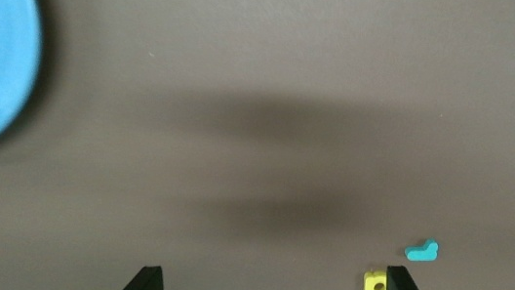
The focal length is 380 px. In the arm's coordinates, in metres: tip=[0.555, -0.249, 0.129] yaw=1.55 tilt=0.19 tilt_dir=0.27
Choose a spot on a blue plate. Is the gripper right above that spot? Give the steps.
Blue plate: pixel (11, 14)
Where the gripper would land: (276, 165)
Gap right in the image ≈ -0.174 m
Gap up in the image ≈ 0.115 m
Image right, in the arm's axes = (cos(yaw), sin(yaw)) = (cos(1.55), sin(1.55)) = (0.021, 1.000)
Image up, in the arm's axes = (-sin(yaw), cos(yaw)) = (-1.000, 0.021)
Move = gap right × image right + gap up × image up = -0.174 × (0.021, 1.000) + 0.115 × (-1.000, 0.021) = (-0.119, -0.172) m
New position = tip + move = (0.555, -0.249) + (-0.119, -0.172) = (0.436, -0.421) m
Distance to move = √((-0.119)² + (-0.172)²) = 0.209 m
Lined up (within 0.02 m)? 0.209 ≥ 0.02, so no
